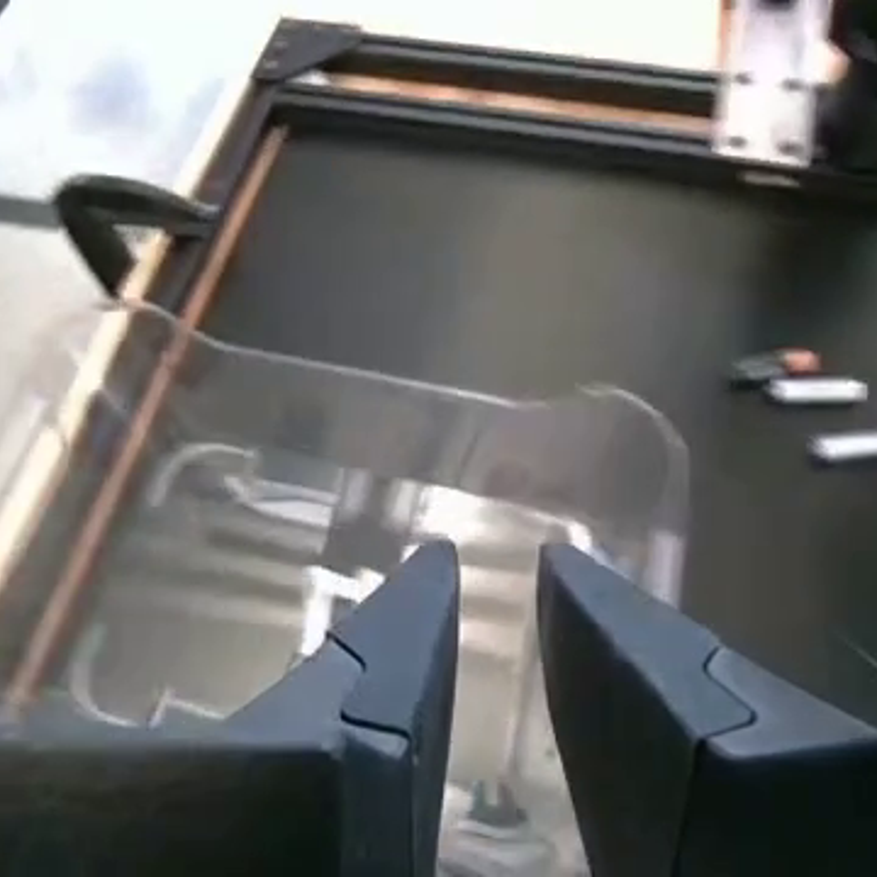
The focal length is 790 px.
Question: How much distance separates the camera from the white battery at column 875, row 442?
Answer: 15.1 inches

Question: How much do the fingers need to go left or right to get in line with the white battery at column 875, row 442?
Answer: 8.3 inches right

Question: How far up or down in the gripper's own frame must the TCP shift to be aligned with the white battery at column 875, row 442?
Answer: 2.9 inches down

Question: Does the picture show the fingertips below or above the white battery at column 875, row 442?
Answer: below

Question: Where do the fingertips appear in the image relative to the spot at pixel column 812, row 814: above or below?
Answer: above

